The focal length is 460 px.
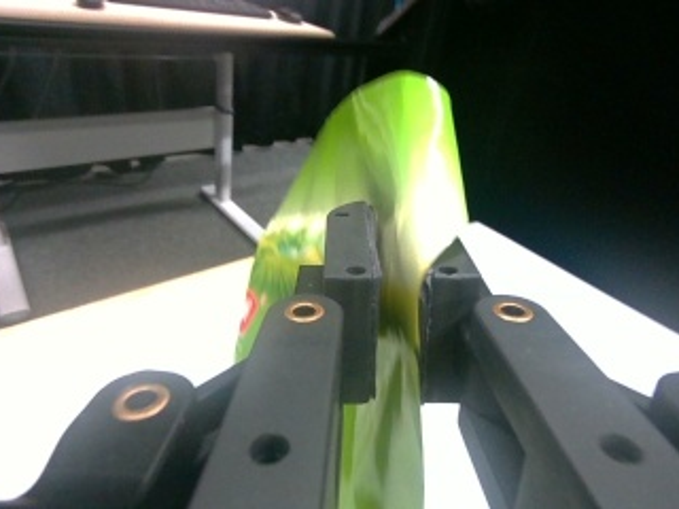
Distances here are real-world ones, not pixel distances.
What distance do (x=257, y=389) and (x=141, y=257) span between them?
1.599 metres

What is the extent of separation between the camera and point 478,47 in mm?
1207

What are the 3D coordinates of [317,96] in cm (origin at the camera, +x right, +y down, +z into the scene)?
(-11.8, -84.5, 246.3)

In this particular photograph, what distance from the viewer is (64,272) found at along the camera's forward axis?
140.1 centimetres

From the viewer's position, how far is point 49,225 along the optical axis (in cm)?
160.5

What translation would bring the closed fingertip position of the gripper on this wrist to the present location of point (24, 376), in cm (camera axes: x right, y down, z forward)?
(-20.8, 8.2, 18.9)

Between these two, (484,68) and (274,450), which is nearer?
(274,450)

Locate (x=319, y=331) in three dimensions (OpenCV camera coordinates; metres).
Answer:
(-0.003, 0.012, 0.072)

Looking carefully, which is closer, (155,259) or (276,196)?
(155,259)

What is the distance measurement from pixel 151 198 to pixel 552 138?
149.4 cm

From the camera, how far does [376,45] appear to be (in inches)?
48.09

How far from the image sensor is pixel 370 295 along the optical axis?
0.284 ft

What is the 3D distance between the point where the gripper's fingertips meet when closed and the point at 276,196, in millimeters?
1964

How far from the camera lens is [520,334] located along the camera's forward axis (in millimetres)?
70

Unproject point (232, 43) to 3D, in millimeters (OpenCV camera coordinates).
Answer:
(-235, -464, 1015)

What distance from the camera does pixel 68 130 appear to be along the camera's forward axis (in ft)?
4.752

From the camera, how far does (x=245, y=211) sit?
187.4cm

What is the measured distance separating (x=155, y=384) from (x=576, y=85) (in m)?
1.190

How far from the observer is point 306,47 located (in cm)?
112.0

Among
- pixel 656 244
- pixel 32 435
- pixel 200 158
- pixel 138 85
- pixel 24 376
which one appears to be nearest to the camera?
pixel 32 435

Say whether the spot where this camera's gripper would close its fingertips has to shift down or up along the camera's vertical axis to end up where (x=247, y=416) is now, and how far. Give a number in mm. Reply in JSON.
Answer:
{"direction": "down", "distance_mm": 24}

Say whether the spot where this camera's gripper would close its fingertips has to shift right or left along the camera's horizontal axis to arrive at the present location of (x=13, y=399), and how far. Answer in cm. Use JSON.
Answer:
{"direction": "left", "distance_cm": 20.3}

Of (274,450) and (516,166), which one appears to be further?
(516,166)

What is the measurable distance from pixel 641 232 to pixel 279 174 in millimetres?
1615

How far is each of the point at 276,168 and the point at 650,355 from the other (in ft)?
6.740

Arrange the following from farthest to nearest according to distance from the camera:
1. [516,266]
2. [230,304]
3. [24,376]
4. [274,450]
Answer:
1. [516,266]
2. [230,304]
3. [24,376]
4. [274,450]

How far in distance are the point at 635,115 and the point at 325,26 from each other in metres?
1.525
